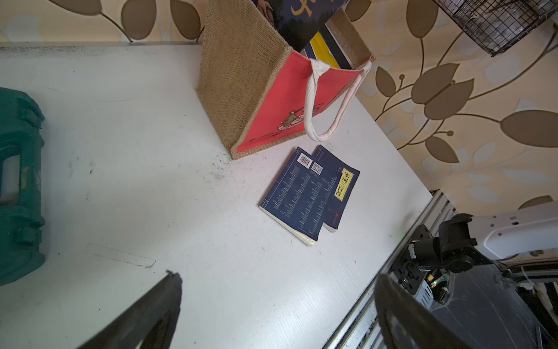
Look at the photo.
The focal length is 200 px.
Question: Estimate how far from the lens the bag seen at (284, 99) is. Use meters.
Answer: ~0.323 meters.

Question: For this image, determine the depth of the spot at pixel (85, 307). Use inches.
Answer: ~9.8 inches.

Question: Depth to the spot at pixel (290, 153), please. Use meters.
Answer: ~0.492 meters.

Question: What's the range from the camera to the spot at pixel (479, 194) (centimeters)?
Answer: ~60.4 centimeters.

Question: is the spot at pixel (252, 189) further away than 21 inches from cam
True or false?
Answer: False.

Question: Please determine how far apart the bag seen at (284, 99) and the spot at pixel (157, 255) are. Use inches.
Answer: ~12.0 inches.

